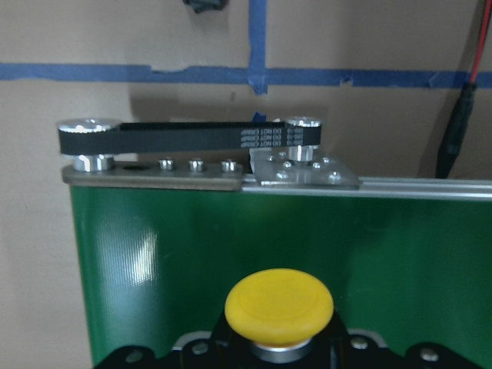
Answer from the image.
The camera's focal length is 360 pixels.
- the yellow button @ 277,304 above/below tool axis (wrist cam): 20 millimeters up
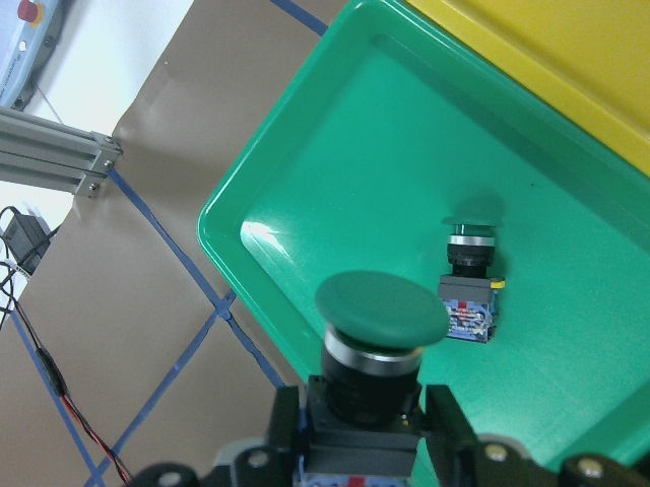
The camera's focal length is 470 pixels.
- the green-capped button @ 378,336 above/below tool axis (wrist cam): 36 millimeters up
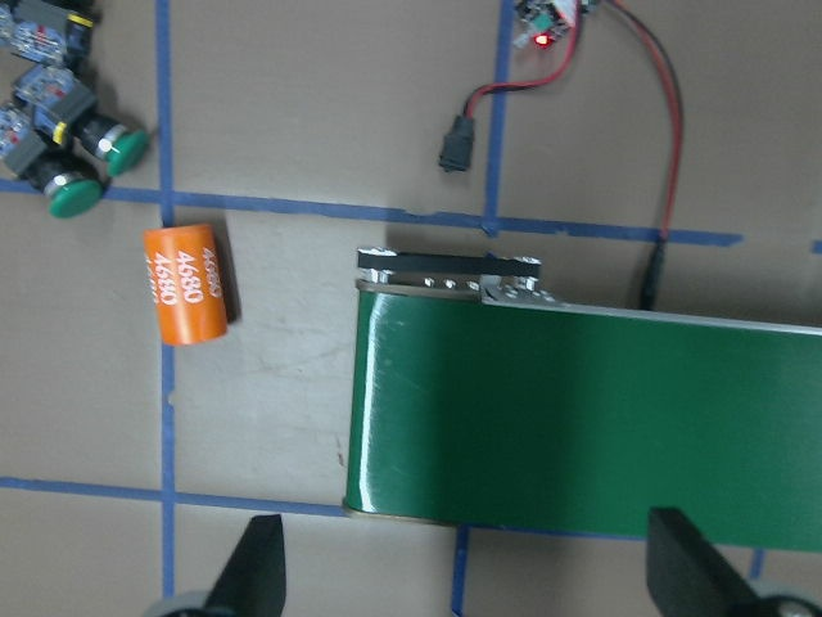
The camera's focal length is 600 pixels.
- the green buttons @ 75,198 above/below tool axis (wrist cam): 107 millimeters up
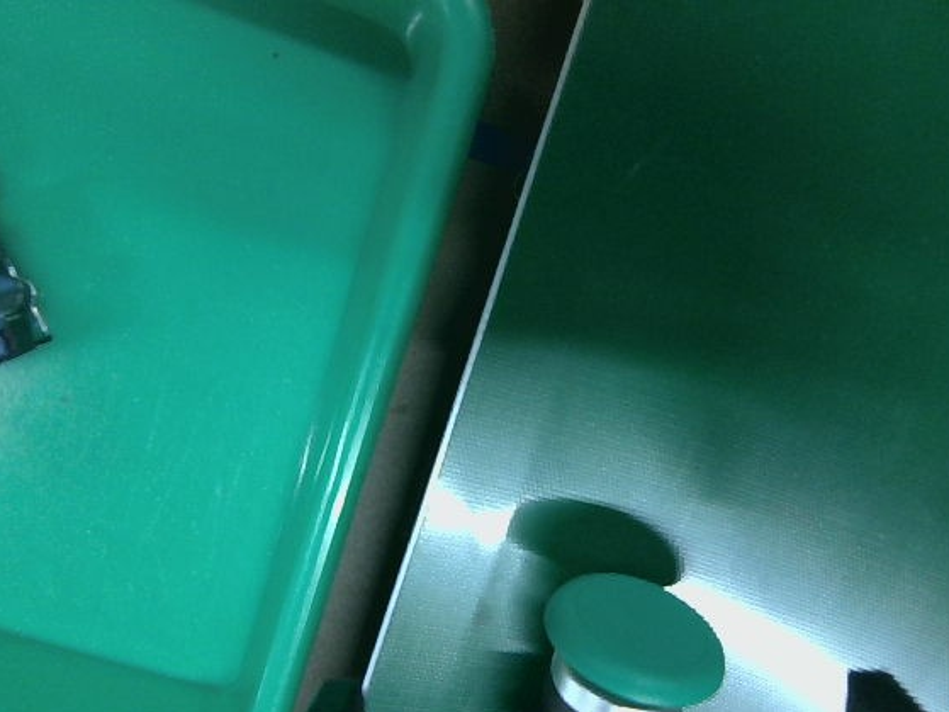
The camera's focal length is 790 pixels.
- the green button @ 632,634 above/below tool axis (wrist cam): 9 millimeters up
